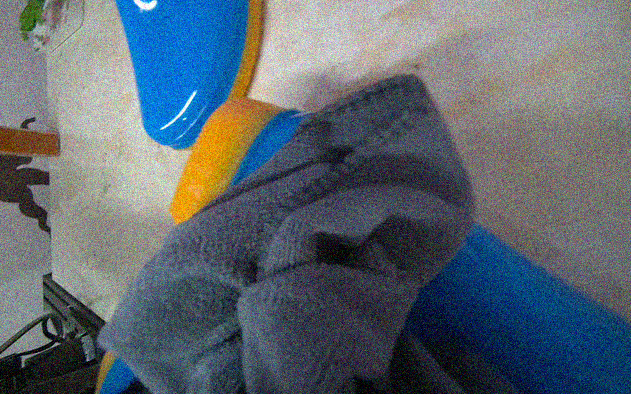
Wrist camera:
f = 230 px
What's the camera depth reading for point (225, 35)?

The camera sees point (225, 35) at a depth of 141 millimetres.

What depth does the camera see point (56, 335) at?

The distance from the camera to point (56, 335) is 358 millimetres.

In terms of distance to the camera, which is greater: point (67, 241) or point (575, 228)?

Of the pair point (67, 241) and point (575, 228), the one farther out is point (67, 241).

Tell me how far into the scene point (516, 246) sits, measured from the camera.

From where the picture was taken, point (516, 246) is about 100 millimetres away.

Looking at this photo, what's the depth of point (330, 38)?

Point (330, 38) has a depth from the camera of 136 millimetres.

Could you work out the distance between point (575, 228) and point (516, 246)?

The estimated distance from point (516, 246) to point (575, 228) is 19 millimetres.

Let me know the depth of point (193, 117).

Point (193, 117) has a depth from the camera of 156 millimetres.

